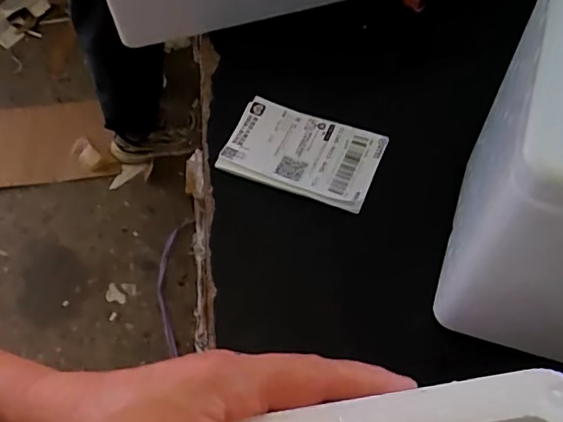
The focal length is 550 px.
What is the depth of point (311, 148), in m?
0.477
